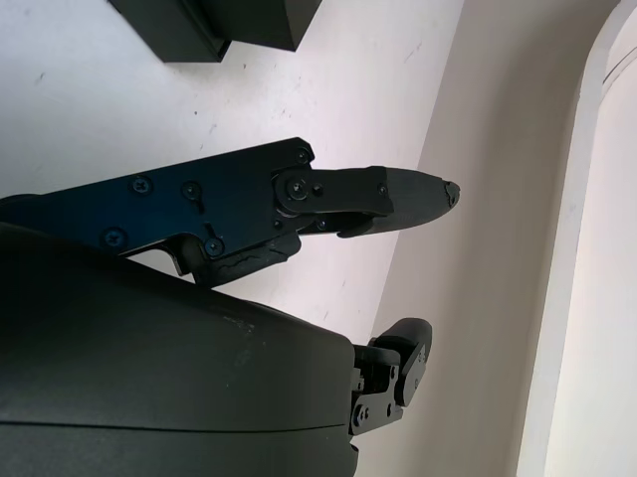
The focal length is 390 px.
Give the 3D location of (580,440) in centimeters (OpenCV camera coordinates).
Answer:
(42.3, 33.6, 64.6)

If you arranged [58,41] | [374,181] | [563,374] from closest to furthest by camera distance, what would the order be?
[374,181]
[58,41]
[563,374]

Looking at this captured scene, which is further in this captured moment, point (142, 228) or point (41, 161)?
point (41, 161)

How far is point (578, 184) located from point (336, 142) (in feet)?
1.544

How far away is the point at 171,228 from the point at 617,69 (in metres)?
0.915

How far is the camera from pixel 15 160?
0.487 feet

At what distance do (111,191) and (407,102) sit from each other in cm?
55.5

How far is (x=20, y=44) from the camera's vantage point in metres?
0.144

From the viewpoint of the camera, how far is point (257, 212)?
0.285 ft

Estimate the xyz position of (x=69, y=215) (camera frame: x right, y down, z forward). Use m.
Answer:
(-0.046, -0.004, 0.069)

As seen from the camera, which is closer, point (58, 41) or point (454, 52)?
point (58, 41)

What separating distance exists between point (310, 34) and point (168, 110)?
0.159 m

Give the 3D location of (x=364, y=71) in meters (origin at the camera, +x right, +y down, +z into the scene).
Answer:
(0.040, -0.181, 0.419)

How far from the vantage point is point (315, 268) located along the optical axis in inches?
16.08

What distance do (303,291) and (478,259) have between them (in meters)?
0.478

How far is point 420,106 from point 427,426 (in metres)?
0.558

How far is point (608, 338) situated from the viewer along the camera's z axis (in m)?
0.671

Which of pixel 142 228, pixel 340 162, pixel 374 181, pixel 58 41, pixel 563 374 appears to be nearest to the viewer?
pixel 142 228

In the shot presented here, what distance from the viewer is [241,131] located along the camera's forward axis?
26.1 centimetres

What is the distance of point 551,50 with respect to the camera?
0.802 m

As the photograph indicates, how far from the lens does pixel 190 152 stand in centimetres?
22.4

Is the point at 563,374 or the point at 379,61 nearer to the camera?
the point at 379,61

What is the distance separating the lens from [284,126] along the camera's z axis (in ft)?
0.999
